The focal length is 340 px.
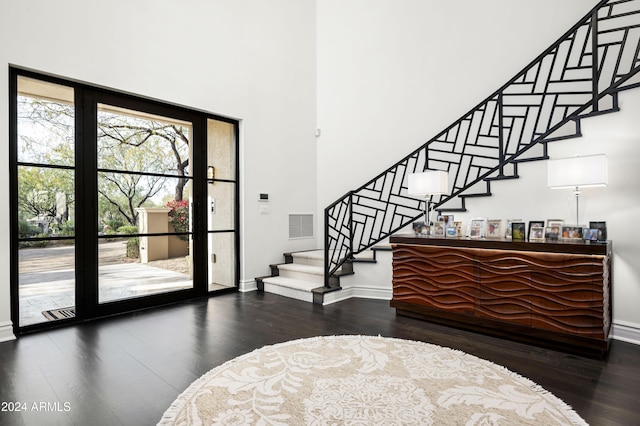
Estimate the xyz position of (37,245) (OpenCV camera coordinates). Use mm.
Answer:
(-2857, 329, 3441)

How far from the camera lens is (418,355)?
2.73 m

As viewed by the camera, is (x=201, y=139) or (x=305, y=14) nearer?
(x=201, y=139)

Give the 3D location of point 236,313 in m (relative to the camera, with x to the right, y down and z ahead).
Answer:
(-0.98, 1.19, 4.01)

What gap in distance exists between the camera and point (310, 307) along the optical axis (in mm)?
4293

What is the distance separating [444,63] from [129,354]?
5.30 m

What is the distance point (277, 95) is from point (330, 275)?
3125mm

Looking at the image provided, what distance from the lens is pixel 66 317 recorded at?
361 cm

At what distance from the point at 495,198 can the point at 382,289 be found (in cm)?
190

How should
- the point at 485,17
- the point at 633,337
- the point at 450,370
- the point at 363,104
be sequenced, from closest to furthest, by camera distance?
the point at 450,370
the point at 633,337
the point at 485,17
the point at 363,104

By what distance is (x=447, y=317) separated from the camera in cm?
353

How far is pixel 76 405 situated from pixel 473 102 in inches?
208

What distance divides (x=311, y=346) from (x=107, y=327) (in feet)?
7.19

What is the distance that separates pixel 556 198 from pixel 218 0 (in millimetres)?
4981

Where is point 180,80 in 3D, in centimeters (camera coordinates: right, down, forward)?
(-182, -173, 444)

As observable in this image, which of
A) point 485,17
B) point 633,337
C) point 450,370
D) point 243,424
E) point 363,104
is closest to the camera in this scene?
point 243,424

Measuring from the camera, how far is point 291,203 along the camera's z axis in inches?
233

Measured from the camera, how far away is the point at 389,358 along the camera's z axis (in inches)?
106

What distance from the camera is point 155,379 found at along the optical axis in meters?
2.38

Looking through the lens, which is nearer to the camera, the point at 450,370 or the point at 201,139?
the point at 450,370

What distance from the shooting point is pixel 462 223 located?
3916 millimetres

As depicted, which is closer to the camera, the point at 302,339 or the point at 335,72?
the point at 302,339

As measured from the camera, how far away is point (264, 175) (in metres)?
5.48
